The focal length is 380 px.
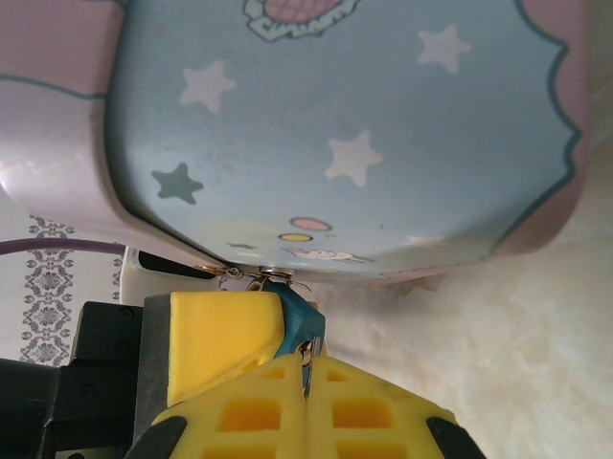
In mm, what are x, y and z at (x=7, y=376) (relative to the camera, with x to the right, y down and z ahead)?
(-145, 69, 181)

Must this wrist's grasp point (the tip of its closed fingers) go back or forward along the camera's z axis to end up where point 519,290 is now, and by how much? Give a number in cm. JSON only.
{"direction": "forward", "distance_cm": 3.9}

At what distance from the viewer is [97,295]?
2.166ft

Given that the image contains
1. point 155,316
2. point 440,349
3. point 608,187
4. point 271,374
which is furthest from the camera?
point 440,349

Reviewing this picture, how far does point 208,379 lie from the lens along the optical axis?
0.103 meters

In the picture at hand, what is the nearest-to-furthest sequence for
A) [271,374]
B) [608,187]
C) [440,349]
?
[271,374] → [608,187] → [440,349]

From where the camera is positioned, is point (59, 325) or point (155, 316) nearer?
point (155, 316)

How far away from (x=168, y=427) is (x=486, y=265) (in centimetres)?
13.0

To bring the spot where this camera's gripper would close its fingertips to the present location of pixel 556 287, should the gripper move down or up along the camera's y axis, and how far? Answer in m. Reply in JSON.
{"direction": "up", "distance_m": 0.018}

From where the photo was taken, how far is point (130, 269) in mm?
183

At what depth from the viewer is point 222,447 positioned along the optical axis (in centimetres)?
5.9

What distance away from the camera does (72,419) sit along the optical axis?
0.135m

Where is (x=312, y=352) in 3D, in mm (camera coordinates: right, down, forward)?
(2, 35, 111)

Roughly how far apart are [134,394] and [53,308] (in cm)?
61.3

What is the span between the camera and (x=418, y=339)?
191 mm

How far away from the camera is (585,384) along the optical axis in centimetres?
11.0

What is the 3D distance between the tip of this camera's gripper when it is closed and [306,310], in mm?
23

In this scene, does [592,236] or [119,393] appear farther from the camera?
[119,393]

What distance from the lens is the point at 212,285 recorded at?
19.3 cm

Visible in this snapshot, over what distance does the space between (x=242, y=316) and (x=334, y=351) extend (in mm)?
204

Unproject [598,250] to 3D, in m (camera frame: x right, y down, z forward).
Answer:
(0.084, 0.005, 0.107)

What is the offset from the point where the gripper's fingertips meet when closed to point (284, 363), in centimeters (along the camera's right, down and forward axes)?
(-0.6, -0.6, -0.9)

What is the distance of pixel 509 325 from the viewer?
0.449 feet

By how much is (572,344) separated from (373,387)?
3.15 inches

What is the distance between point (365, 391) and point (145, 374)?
8.5cm

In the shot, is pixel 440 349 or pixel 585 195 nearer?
pixel 585 195

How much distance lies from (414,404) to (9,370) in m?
0.206
